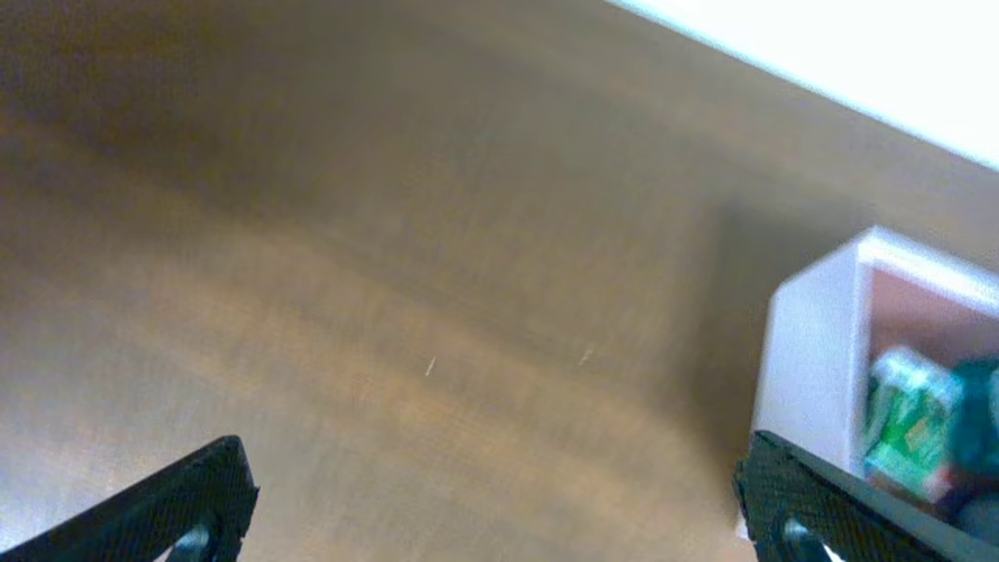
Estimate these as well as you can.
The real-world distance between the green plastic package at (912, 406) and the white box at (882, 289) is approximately 8.3 cm.
